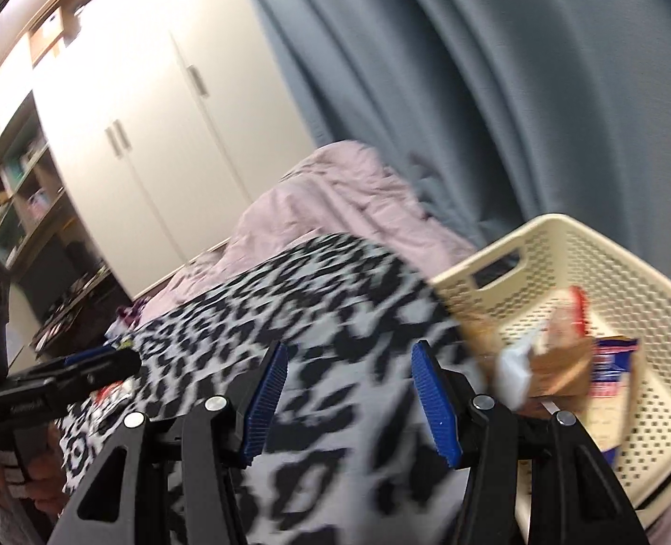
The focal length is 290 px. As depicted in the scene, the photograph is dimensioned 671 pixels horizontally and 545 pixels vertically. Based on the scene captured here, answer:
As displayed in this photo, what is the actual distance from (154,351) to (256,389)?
33.2cm

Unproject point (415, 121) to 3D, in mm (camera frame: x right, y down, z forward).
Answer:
(144, -278, 467)

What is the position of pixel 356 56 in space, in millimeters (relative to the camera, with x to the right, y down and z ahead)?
(36, -420, 450)

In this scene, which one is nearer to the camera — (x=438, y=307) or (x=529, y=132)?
(x=438, y=307)

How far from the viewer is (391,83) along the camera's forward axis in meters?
0.441

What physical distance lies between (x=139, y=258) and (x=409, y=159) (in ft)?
4.590

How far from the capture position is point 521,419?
6.6 cm

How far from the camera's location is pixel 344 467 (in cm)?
12.1

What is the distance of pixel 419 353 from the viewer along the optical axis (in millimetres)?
111

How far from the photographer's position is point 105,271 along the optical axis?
1328 millimetres

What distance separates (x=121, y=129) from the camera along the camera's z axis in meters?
0.988

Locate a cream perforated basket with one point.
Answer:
(634, 296)

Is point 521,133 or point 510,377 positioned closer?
point 510,377

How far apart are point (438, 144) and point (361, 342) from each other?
298mm

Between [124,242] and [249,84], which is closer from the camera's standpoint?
[249,84]

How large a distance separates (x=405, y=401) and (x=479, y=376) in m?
0.044

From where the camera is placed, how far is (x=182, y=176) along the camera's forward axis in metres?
1.170

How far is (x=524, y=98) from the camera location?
0.206 metres
